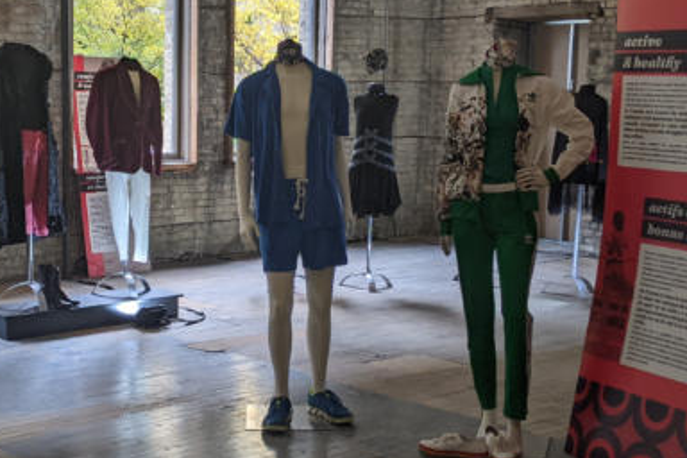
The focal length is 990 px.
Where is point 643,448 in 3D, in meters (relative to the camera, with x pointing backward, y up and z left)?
(-4.06, -0.82, -1.12)

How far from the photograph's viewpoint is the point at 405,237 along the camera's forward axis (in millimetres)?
10758

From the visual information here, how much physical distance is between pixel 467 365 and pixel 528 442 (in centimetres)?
135

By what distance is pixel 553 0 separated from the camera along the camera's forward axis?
9.78 metres

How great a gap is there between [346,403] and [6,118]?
2821 millimetres

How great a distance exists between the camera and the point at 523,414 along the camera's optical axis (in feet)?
13.7

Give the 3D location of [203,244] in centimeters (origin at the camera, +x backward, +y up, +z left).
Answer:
(-908, -14, 129)

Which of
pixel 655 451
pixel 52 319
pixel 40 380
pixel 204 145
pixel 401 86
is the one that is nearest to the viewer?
pixel 655 451

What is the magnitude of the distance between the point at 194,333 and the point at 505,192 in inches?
116

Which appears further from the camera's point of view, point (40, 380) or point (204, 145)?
point (204, 145)

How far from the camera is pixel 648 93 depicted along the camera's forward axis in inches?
160

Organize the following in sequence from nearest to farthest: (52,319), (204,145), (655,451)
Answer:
(655,451) → (52,319) → (204,145)

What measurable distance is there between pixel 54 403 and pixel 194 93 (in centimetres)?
448

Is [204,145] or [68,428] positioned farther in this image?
[204,145]

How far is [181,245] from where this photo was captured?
29.2ft

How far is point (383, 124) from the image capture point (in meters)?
7.83

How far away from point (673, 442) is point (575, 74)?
6.42 m

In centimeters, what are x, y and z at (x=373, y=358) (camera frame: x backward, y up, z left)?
(-585, -74, -16)

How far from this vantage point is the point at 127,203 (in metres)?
7.32

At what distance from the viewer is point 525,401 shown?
4168mm

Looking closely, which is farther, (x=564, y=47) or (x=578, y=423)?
(x=564, y=47)

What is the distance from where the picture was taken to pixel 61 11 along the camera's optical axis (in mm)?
7703

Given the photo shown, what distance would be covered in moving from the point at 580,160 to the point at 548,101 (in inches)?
10.1
